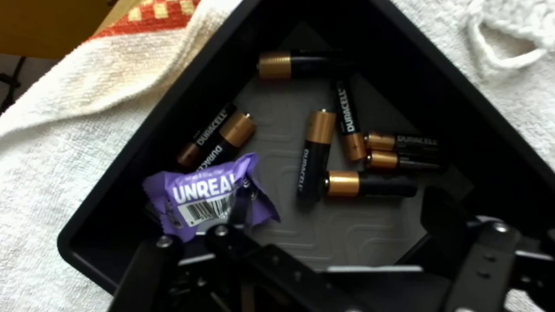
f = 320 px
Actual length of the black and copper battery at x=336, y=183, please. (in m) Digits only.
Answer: 0.050
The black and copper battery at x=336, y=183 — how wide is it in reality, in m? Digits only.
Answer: 0.012
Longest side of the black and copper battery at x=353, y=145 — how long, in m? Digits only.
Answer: 0.043
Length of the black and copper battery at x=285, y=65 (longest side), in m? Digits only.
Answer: 0.048
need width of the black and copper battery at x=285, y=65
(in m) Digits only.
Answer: 0.012
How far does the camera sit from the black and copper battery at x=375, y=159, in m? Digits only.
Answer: 0.169
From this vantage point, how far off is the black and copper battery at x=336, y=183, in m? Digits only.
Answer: 0.167
